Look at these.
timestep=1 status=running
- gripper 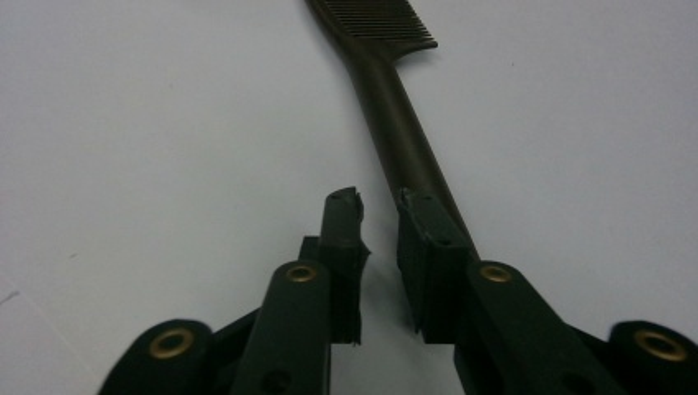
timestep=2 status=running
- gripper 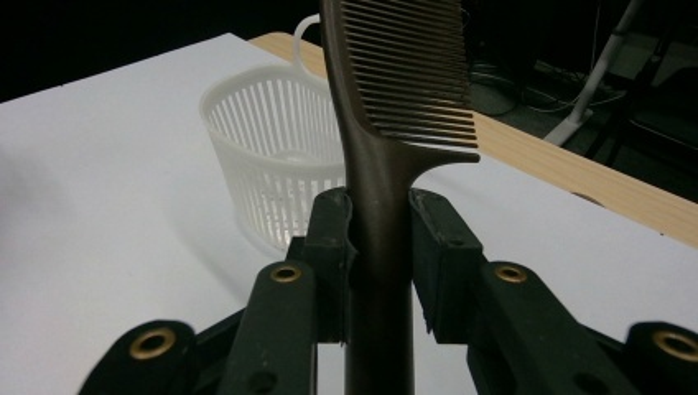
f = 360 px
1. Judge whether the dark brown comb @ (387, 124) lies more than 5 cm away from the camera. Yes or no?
Yes
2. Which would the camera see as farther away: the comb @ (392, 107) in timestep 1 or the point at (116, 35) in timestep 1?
The point at (116, 35) in timestep 1
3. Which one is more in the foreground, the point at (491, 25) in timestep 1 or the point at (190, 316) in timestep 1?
The point at (190, 316) in timestep 1
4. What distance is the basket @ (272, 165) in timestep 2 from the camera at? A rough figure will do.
20 cm
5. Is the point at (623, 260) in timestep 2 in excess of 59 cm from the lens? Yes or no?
No
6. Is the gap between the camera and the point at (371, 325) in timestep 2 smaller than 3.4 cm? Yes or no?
No
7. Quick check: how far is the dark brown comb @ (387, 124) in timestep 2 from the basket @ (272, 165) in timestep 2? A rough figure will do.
12 cm
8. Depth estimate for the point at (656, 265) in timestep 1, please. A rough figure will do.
13 cm
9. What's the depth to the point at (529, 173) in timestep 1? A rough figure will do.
14 cm
